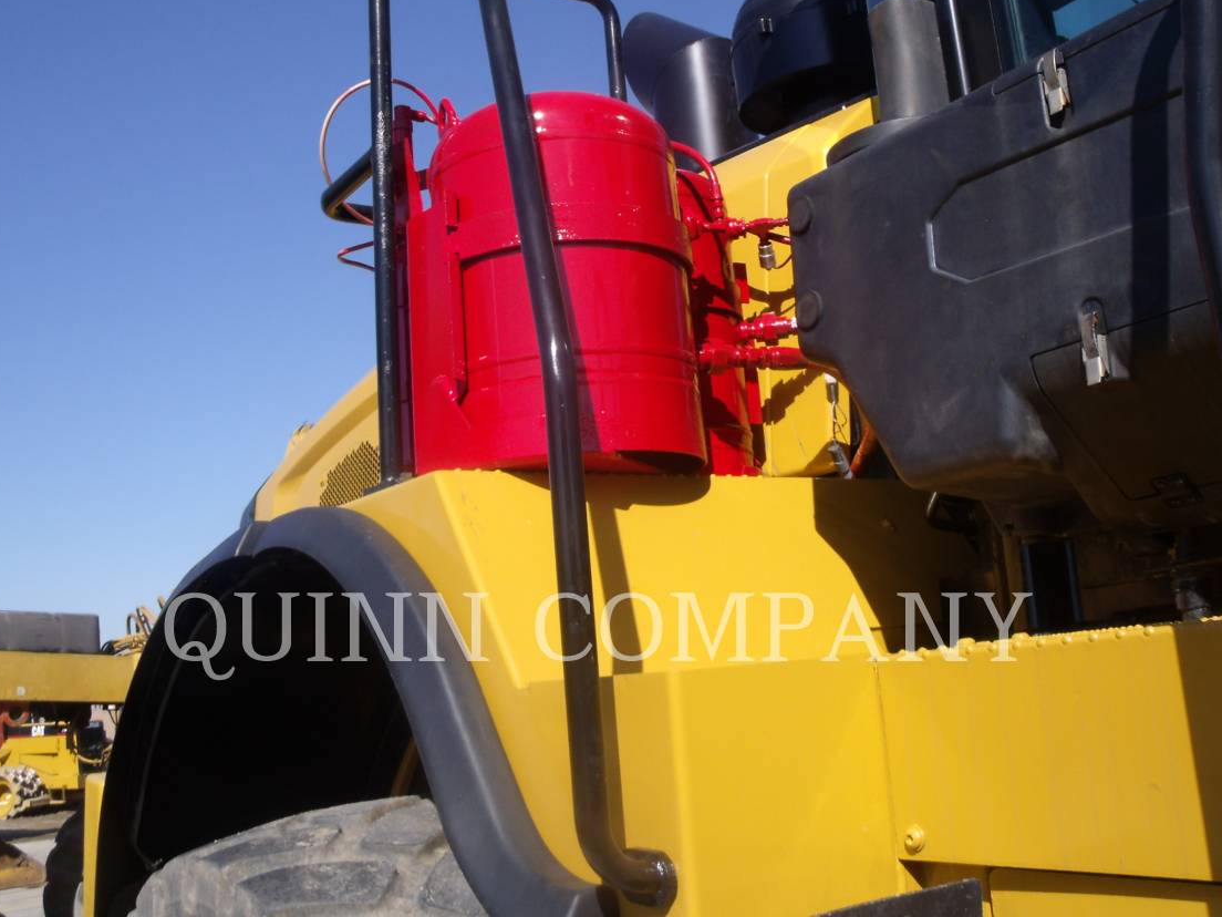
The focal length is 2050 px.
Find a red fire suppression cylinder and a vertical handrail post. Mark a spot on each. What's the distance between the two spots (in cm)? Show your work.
Red fire suppression cylinder: at (596, 282), depth ~ 335.6 cm
Vertical handrail post: at (383, 171), depth ~ 360.7 cm
Offset across the image ~ 42.1 cm
Depth offset = 360.7 - 335.6 = 25.1 cm
Total distance = sqrt(offset across the image**2 + depth offset**2) = sqrt(42.1**2 + 25.1**2) = 49.0 cm
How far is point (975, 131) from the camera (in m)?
2.911
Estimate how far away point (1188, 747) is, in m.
2.555
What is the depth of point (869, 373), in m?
3.046
